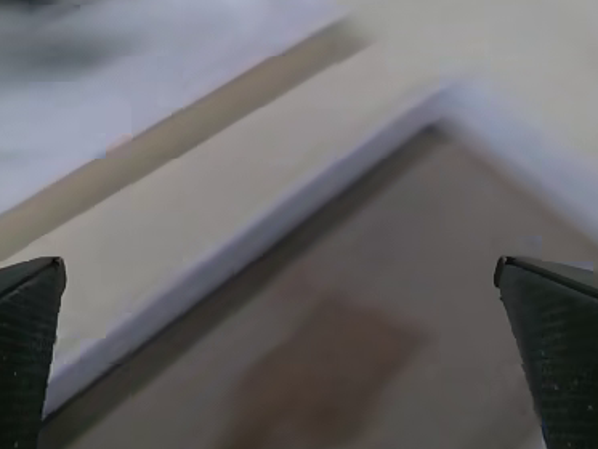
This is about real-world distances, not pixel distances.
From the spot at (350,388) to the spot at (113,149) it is 10 centimetres.
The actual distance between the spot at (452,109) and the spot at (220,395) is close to 13 centimetres.
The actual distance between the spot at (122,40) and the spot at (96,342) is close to 12 centimetres.
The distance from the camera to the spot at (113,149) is 20 centimetres.
